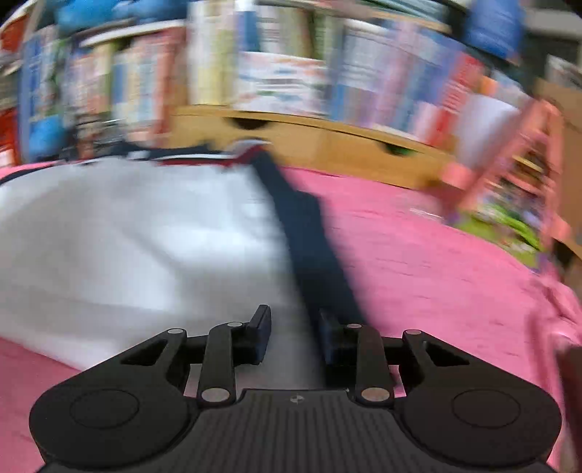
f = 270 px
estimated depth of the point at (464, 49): 31.6 cm.
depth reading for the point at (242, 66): 31.2 cm.
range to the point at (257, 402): 5.4 cm.
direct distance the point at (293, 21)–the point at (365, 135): 23.3 cm.
